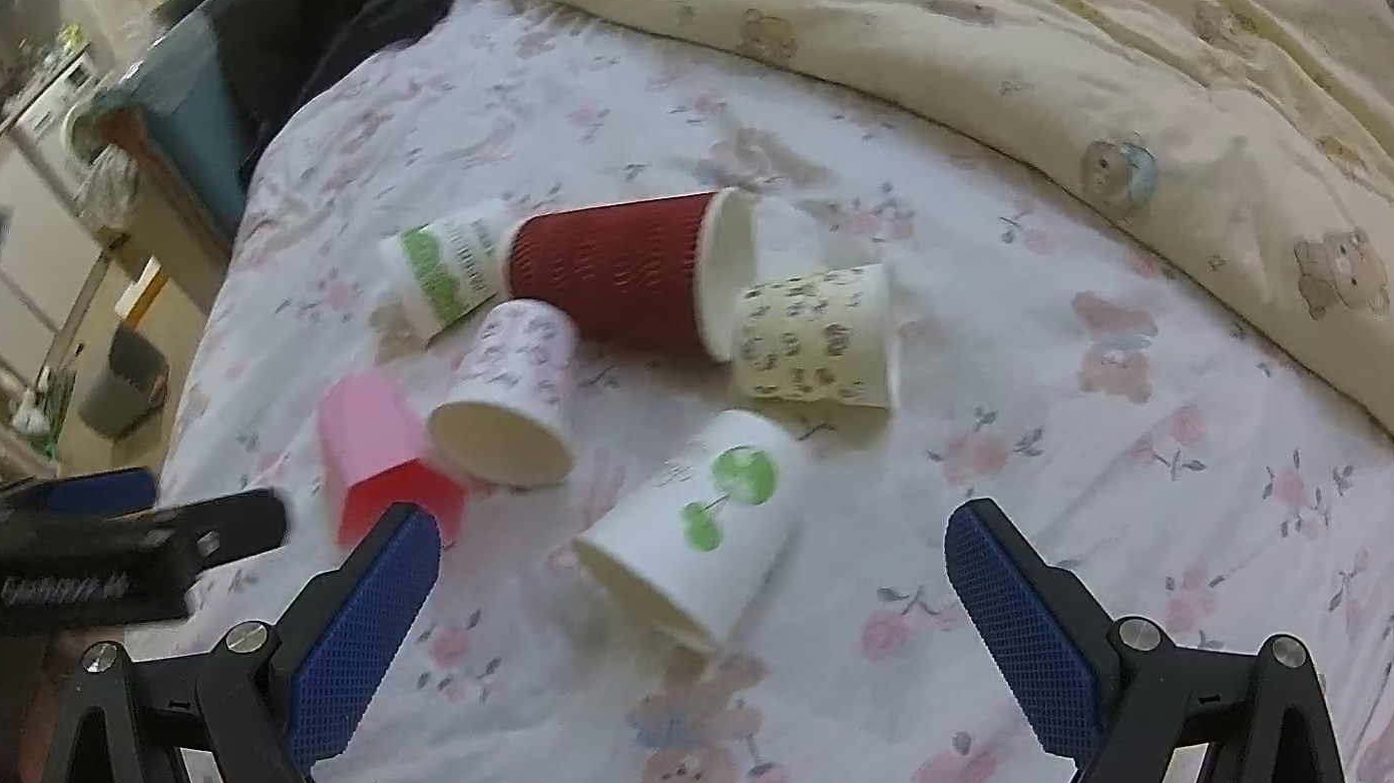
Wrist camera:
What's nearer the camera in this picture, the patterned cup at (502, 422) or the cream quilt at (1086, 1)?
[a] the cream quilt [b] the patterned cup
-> b
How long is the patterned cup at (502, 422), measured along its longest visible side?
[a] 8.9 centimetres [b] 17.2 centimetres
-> a
